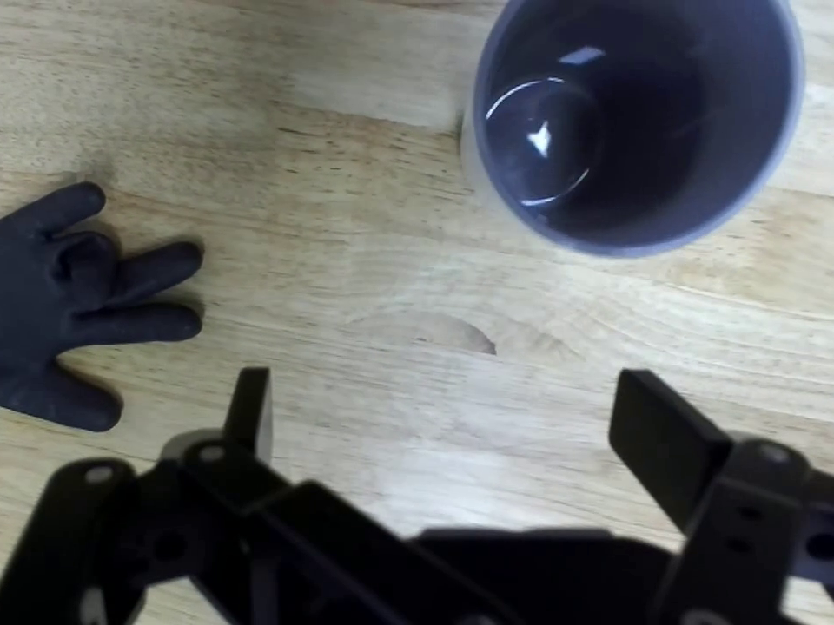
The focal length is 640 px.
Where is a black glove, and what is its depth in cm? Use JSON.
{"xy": [35, 293], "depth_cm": 32.2}
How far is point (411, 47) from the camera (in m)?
0.294
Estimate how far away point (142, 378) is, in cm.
34.5
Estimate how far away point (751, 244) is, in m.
0.293
